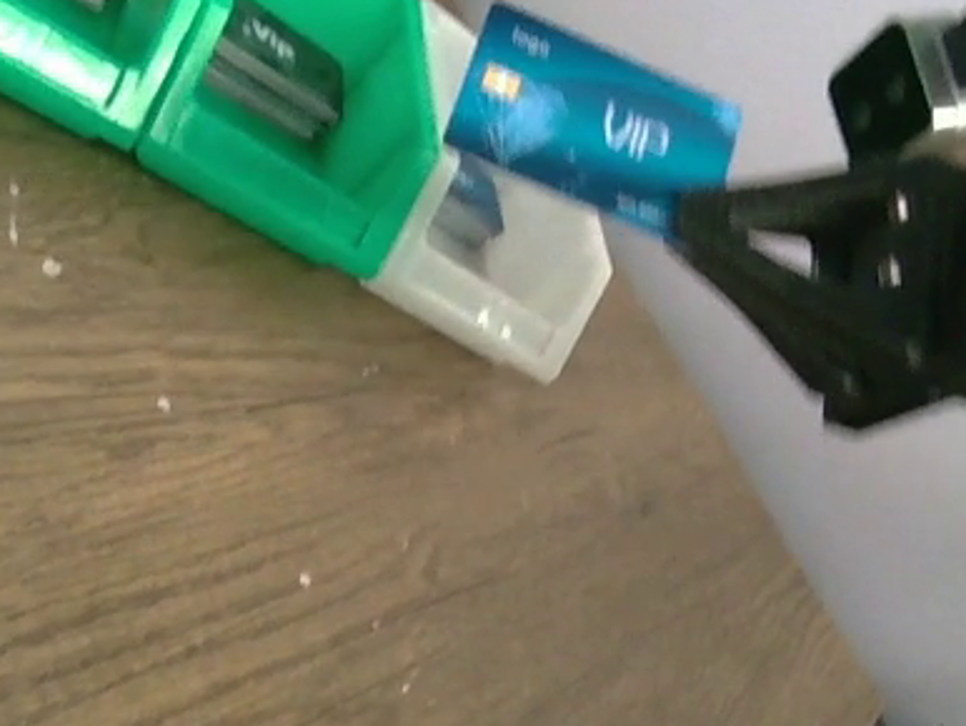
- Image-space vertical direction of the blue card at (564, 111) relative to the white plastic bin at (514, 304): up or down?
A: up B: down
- A
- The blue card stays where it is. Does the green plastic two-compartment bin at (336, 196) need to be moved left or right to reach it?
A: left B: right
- B
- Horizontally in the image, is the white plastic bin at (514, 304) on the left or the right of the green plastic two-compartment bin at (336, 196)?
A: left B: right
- B
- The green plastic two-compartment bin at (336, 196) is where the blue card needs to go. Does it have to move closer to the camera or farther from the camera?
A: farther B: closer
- A
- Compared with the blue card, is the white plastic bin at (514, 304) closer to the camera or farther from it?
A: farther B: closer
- A
